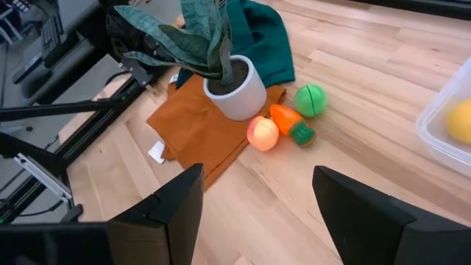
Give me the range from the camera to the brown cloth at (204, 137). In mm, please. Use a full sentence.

The camera is separated from the brown cloth at (204, 137) by 459 millimeters.

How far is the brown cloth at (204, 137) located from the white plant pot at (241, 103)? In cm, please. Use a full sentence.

distance from the brown cloth at (204, 137) to the white plant pot at (241, 103) is roughly 10.4 centimeters

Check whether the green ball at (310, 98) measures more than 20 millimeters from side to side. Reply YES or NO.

YES

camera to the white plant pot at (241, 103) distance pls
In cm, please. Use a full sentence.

In this image, the depth of the white plant pot at (241, 103) is roughly 40.6 centimeters.

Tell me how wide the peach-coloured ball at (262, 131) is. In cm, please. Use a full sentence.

Measured across, the peach-coloured ball at (262, 131) comes to 5.1 centimeters.

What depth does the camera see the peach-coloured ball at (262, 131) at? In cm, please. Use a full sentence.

The peach-coloured ball at (262, 131) sits 36.5 centimeters from the camera.

